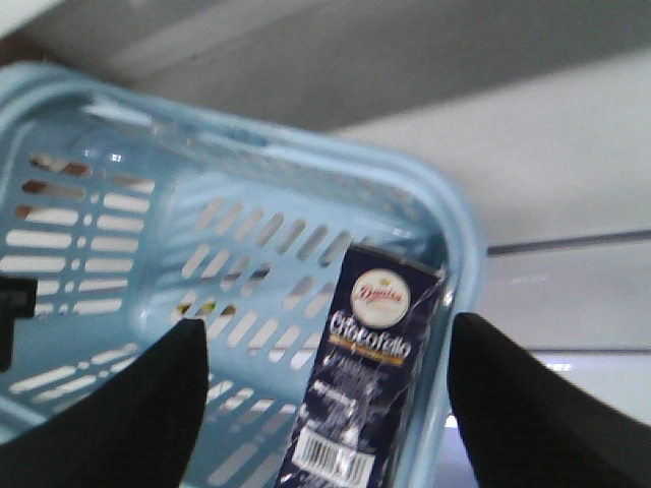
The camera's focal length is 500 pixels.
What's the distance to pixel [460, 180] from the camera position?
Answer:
0.387 m
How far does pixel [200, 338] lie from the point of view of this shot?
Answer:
0.111 m
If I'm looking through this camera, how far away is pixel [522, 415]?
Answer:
0.081 m
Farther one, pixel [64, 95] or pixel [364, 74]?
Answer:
Pixel [364, 74]
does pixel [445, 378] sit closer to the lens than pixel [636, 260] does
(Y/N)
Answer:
Y
